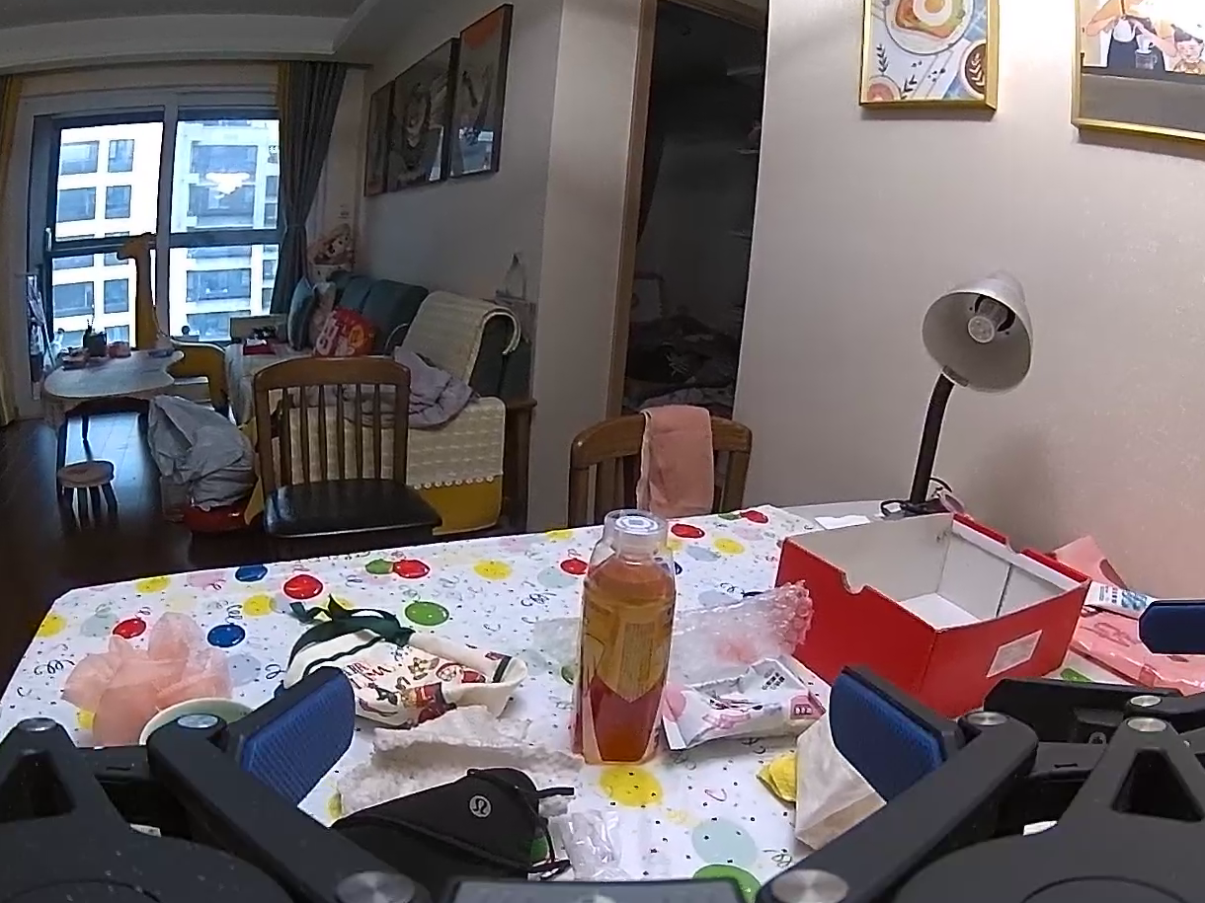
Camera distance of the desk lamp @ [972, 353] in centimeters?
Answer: 80.8 cm
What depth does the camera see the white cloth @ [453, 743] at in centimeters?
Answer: 44.2 cm
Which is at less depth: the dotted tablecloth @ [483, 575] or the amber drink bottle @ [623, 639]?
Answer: the amber drink bottle
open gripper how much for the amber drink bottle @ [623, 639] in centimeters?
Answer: 6.5 cm
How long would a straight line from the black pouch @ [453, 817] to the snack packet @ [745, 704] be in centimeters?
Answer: 27.8 cm
